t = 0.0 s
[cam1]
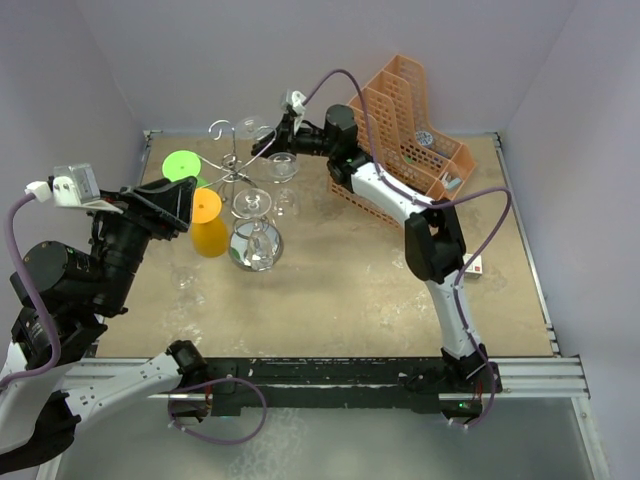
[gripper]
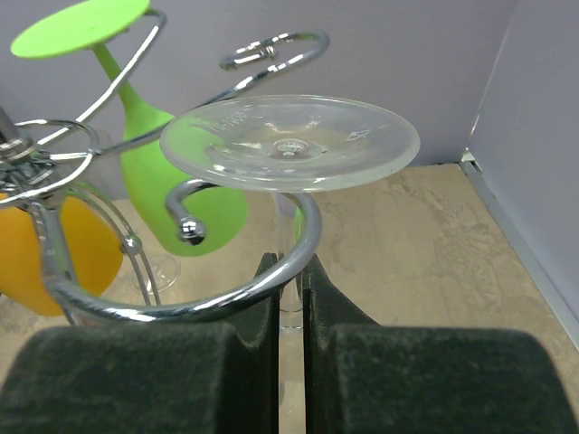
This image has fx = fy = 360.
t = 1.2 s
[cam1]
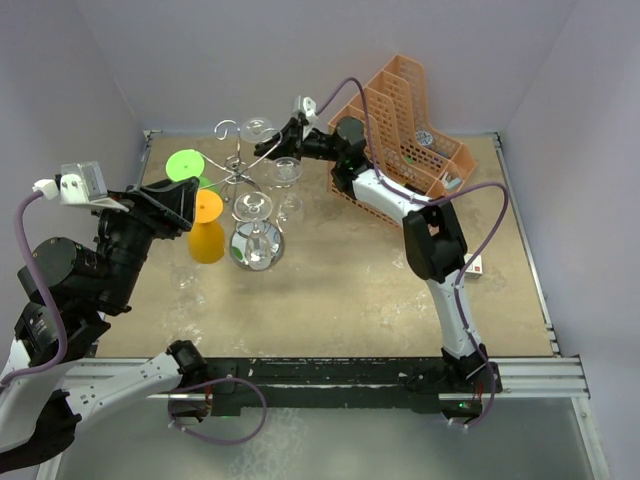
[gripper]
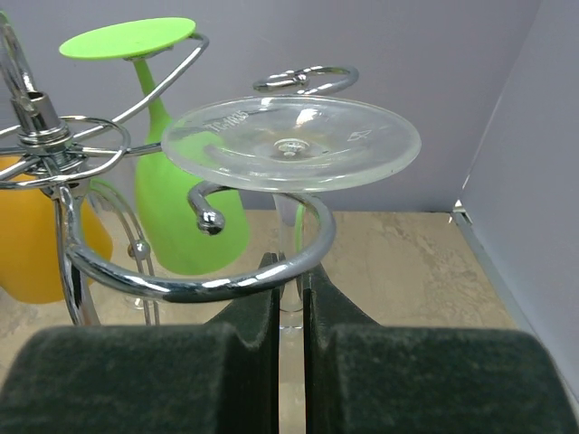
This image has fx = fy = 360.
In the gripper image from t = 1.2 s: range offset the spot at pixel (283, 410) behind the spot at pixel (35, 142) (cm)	24
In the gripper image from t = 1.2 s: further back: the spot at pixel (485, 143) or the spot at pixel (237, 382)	spot at pixel (485, 143)
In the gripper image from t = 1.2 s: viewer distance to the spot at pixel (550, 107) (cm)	46
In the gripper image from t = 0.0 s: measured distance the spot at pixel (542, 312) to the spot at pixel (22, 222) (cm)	52
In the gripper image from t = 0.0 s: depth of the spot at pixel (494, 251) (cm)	48
